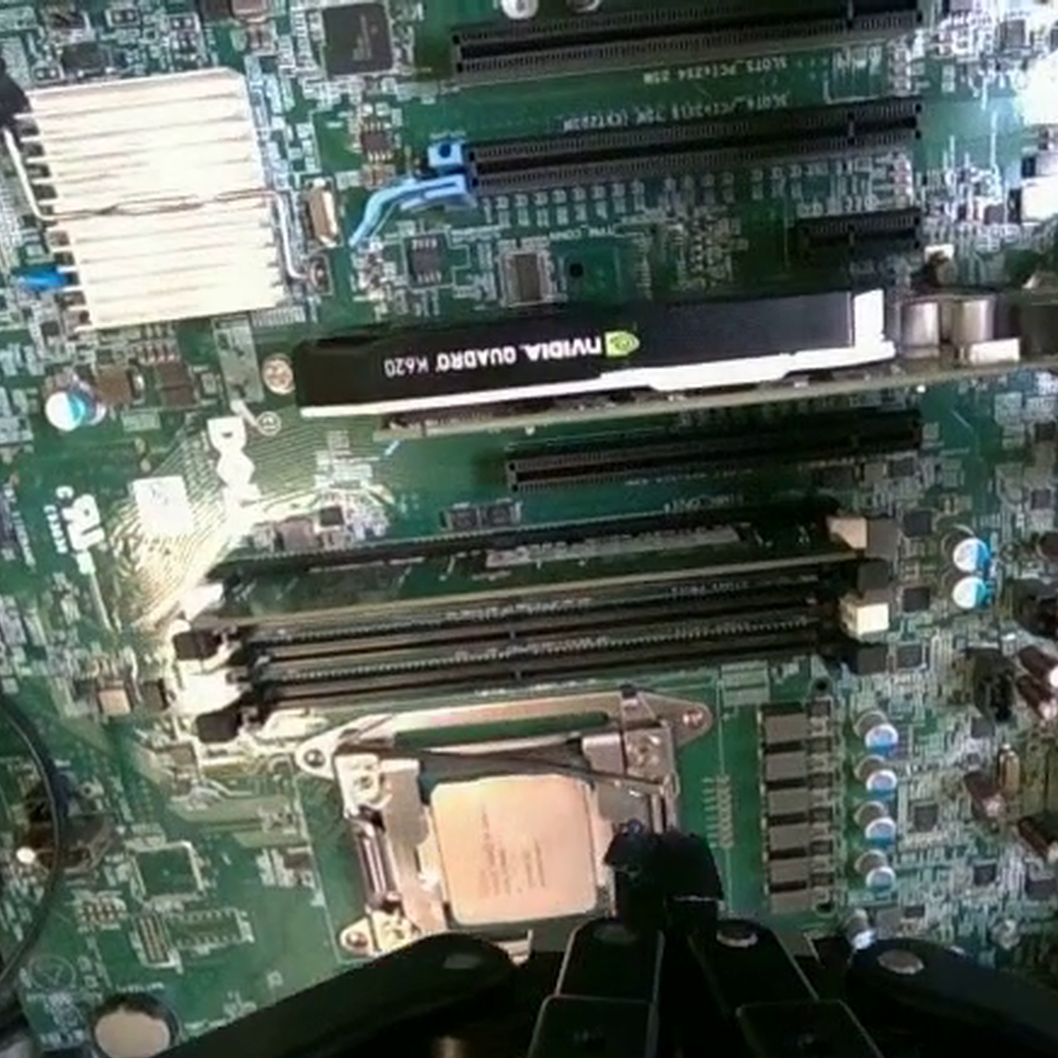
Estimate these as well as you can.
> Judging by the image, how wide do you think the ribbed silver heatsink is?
About 1.9 inches
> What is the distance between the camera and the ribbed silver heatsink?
About 7.2 inches
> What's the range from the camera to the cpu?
About 9.4 inches
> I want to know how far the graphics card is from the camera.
About 5.4 inches
